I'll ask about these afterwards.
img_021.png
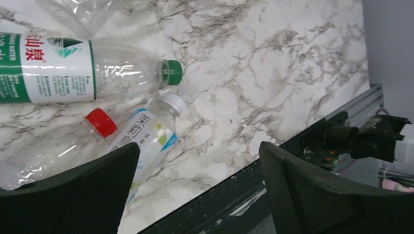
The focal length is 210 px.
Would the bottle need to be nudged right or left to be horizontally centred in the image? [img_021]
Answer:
Right
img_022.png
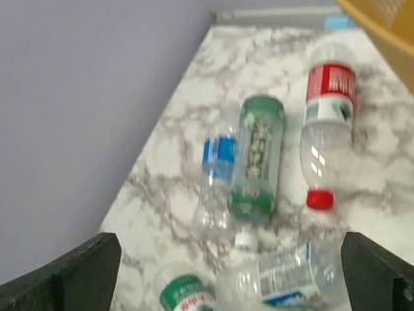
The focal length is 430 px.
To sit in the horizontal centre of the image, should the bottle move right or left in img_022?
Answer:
Left
